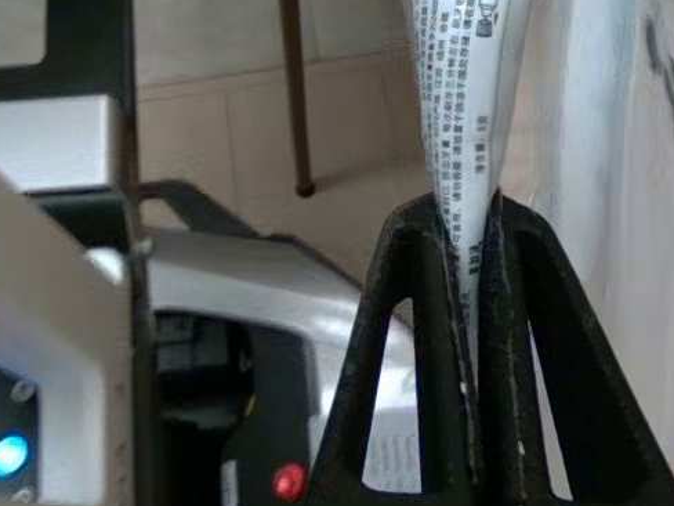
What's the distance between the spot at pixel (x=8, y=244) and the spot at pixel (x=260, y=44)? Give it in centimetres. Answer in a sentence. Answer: Going straight from the spot at pixel (x=8, y=244) to the spot at pixel (x=260, y=44) covers 95.3 centimetres.
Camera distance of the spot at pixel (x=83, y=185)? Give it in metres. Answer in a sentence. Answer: The spot at pixel (x=83, y=185) has a depth from the camera of 0.467 metres.
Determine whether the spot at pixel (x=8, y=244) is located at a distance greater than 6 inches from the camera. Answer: Yes.
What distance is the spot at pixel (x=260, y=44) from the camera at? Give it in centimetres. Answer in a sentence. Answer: The spot at pixel (x=260, y=44) appears at a camera distance of 121.0 centimetres.
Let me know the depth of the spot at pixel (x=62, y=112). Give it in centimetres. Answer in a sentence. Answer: Relative to the camera, the spot at pixel (x=62, y=112) sits at a depth of 48.0 centimetres.
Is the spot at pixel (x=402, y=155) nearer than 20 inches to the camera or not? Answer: No.
